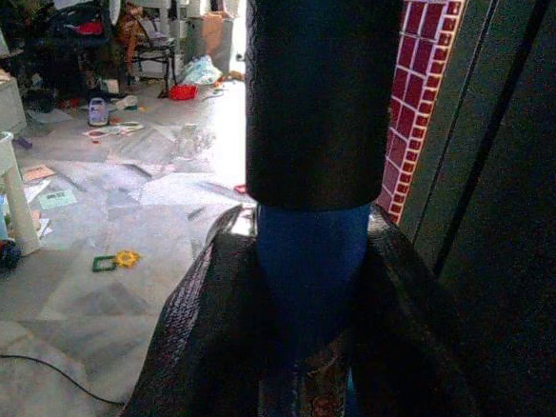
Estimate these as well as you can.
what is distance of the point at (102, 231) to the camera
A) 433.6 cm B) 249.8 cm C) 143.9 cm D) 752.9 cm
Answer:
C
Guess how far the point at (106, 370) is from the lens.
A) 96.4 cm B) 45.6 cm
Answer:
A
How far are the point at (440, 55) and the point at (333, 222) from each other?
A) 59.3 cm B) 98.8 cm
Answer:
A
Please report the distance between the lens and the point at (344, 270).
A) 6.7 cm B) 2.4 cm C) 4.0 cm
Answer:
A
Please tell me the depth of the point at (440, 55) as seen from the camera.
A) 595.9 cm B) 123.5 cm C) 56.3 cm D) 271.3 cm
Answer:
C
does the point at (333, 222) sit closer to the lens than the point at (391, 169) does
A) Yes B) No
Answer:
A
